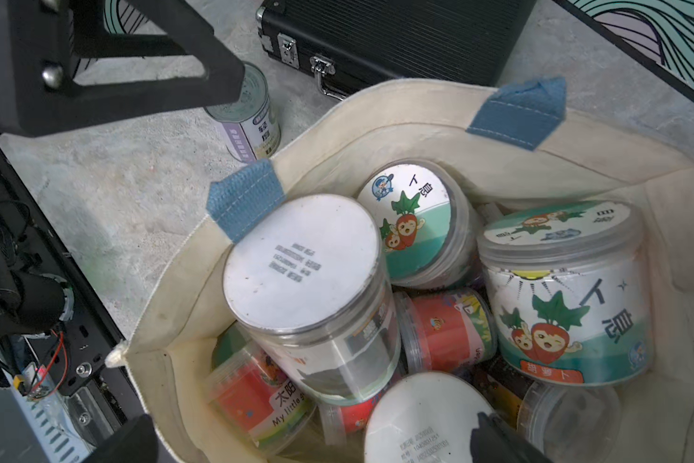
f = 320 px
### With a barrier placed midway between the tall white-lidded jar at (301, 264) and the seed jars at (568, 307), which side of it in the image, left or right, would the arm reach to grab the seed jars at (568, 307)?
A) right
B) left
A) right

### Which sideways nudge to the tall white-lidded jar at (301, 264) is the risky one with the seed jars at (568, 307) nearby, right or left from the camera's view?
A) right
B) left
A) right

